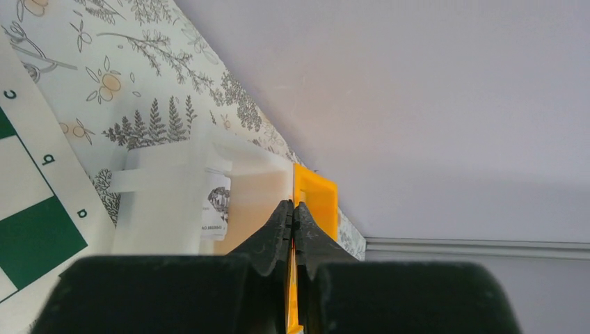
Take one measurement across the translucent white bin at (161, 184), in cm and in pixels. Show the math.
True size: about 13.6 cm
Opposite edges: (111, 187), (292, 187)
Size in pixels = 292 - 111 = 181 px
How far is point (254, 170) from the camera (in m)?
0.260
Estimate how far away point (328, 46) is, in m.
0.283
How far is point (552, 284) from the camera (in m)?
0.584
